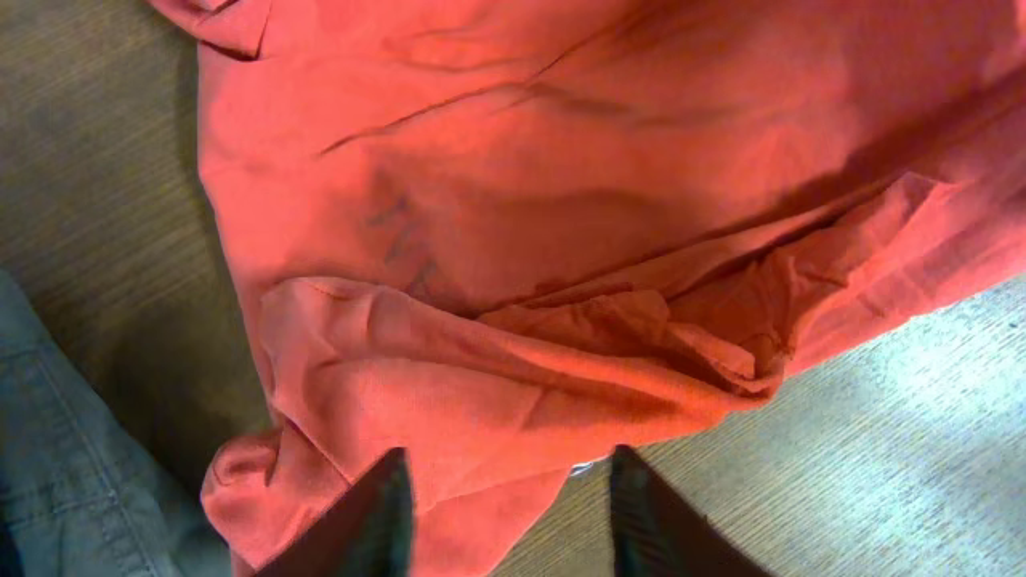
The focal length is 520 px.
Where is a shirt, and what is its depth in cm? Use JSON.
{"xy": [529, 289], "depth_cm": 23.5}
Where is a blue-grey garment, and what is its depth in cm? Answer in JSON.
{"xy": [66, 465], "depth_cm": 19.1}
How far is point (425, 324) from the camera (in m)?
0.185
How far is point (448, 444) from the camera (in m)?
0.152
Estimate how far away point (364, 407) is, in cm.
14.7
